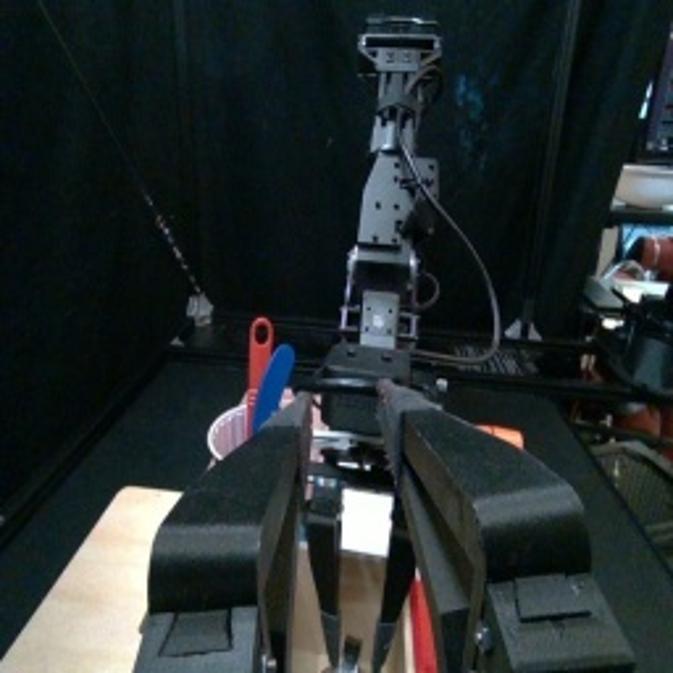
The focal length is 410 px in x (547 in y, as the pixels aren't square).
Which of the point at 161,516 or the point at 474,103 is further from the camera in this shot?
the point at 474,103

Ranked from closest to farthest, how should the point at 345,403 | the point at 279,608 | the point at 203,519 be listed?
the point at 203,519 → the point at 279,608 → the point at 345,403

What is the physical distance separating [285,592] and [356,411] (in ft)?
0.501

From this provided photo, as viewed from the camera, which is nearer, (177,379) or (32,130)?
(32,130)

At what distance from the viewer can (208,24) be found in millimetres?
819

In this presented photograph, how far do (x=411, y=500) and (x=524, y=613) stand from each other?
5.1cm

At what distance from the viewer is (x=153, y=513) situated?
323 millimetres

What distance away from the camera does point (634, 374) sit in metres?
0.763

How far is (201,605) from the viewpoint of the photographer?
7.0 cm

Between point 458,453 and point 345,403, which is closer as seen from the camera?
point 458,453

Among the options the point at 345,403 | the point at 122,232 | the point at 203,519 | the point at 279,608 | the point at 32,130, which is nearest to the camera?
the point at 203,519

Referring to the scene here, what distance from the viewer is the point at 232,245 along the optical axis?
935 mm

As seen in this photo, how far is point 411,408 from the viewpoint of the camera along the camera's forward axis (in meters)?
0.117

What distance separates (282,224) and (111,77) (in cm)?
38.3

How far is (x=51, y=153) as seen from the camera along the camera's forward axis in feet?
1.729

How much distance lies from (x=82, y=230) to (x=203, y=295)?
0.368 m

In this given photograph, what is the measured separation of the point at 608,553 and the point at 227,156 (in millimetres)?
838

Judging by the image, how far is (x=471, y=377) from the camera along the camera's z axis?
75.2 cm

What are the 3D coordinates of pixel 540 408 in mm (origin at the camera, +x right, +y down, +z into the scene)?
(341, 89, 684)

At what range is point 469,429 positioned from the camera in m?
0.101

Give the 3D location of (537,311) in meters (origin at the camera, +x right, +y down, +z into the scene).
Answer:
(0.454, -0.045, 0.923)

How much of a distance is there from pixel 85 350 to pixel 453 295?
0.721 metres

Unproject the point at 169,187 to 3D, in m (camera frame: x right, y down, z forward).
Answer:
(-0.332, -0.224, 0.813)
